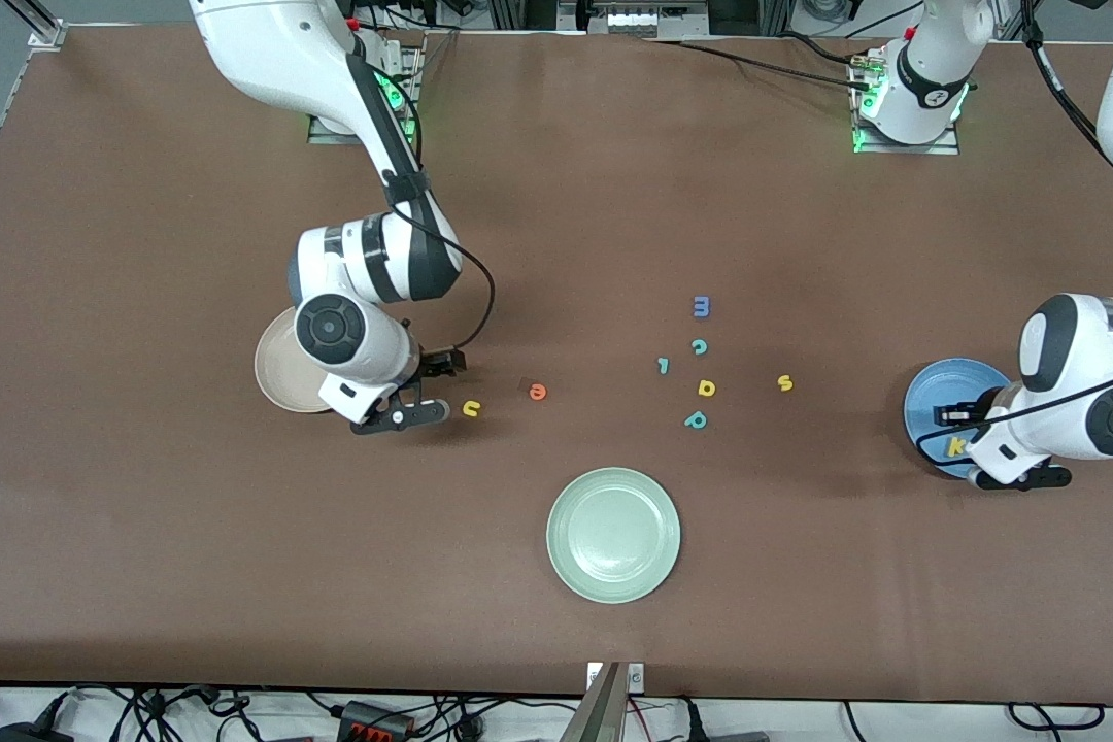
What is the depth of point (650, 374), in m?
1.116
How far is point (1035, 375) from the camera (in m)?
0.726
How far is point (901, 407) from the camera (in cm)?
108.8
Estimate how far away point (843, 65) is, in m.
1.314
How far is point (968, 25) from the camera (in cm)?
101.3
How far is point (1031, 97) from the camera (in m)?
1.292
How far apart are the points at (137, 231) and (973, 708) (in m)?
1.572
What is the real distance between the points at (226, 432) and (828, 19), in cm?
215.1
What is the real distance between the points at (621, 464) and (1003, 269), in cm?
74.7
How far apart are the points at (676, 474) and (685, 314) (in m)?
0.276
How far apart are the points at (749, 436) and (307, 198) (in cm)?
90.0
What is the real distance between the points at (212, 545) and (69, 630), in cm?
22.1
